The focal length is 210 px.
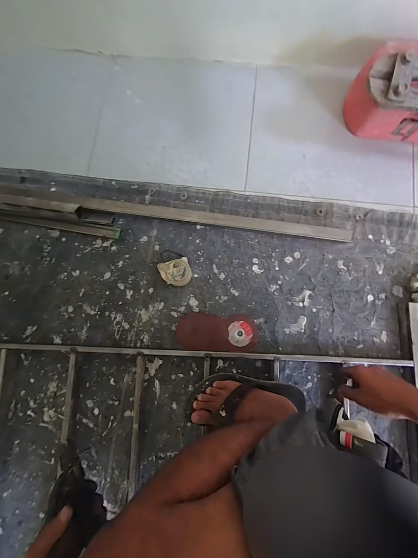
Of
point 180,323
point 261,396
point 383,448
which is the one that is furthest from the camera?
point 180,323

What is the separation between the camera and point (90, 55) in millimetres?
713

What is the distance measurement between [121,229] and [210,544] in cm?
63.9

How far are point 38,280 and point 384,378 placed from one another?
2.855 ft

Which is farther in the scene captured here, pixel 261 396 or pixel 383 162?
pixel 383 162

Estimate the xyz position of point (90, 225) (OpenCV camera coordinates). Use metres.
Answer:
(-0.355, -0.160, 0.617)

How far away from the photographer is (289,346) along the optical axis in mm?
568

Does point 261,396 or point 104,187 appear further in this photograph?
point 104,187

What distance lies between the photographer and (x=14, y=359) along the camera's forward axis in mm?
566

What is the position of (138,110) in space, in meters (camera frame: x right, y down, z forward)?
(-0.231, -0.551, 0.676)

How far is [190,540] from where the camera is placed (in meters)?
0.153

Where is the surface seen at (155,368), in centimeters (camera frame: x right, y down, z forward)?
(-14.7, 24.6, 56.6)

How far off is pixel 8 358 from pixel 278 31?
1.250m

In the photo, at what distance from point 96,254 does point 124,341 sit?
273mm

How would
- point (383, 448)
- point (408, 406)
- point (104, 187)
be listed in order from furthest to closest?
point (104, 187), point (408, 406), point (383, 448)

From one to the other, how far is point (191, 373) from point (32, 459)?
18.76 inches

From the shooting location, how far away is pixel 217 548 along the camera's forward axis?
153 millimetres

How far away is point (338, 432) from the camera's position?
0.932 ft

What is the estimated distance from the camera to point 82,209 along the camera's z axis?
602 millimetres

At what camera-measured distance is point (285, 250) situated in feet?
1.971

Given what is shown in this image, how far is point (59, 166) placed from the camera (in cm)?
67.2

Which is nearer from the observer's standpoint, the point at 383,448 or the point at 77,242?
the point at 383,448

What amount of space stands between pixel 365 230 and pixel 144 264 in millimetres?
653
